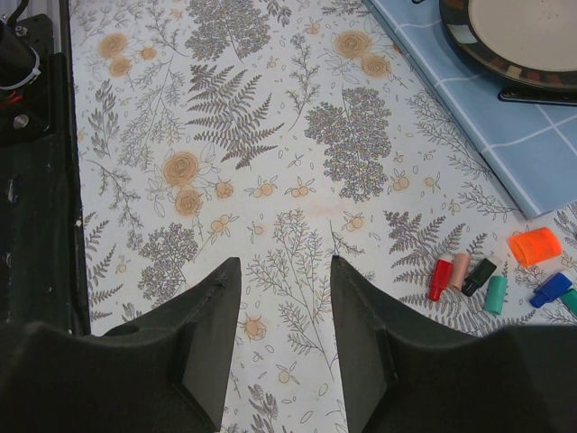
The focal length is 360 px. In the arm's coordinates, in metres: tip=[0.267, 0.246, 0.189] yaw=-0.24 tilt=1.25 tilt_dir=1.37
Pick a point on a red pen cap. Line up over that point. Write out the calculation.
Red pen cap: pixel (439, 280)
Going straight down, the gripper lands at: (310, 314)
Gap right in the image ≈ 0.107 m
Gap up in the image ≈ 0.024 m
Image right, in the arm's axes = (cos(yaw), sin(yaw)) = (cos(-0.24), sin(-0.24)) = (0.971, -0.238)
Image up, in the arm's axes = (-sin(yaw), cos(yaw)) = (0.238, 0.971)
Move = gap right × image right + gap up × image up = 0.107 × (0.971, -0.238) + 0.024 × (0.238, 0.971) = (0.110, -0.002) m
Goal = tip + move = (0.267, 0.246) + (0.110, -0.002) = (0.377, 0.244) m
Length of the move = √(0.110² + (-0.002)²) = 0.110 m
Lined up to begin with (within 0.02 m)? 0.110 ≥ 0.02, so no
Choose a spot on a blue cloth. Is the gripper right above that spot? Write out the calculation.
Blue cloth: pixel (526, 140)
Going straight down, the gripper lands at: (310, 314)
Gap right in the image ≈ 0.207 m
Gap up in the image ≈ 0.157 m
Image right, in the arm's axes = (cos(yaw), sin(yaw)) = (cos(-0.24), sin(-0.24)) = (0.971, -0.238)
Image up, in the arm's axes = (-sin(yaw), cos(yaw)) = (0.238, 0.971)
Move = gap right × image right + gap up × image up = 0.207 × (0.971, -0.238) + 0.157 × (0.238, 0.971) = (0.238, 0.103) m
Goal = tip + move = (0.267, 0.246) + (0.238, 0.103) = (0.505, 0.349) m
Length of the move = √(0.238² + 0.103²) = 0.259 m
Lined up (within 0.02 m)? 0.259 ≥ 0.02, so no
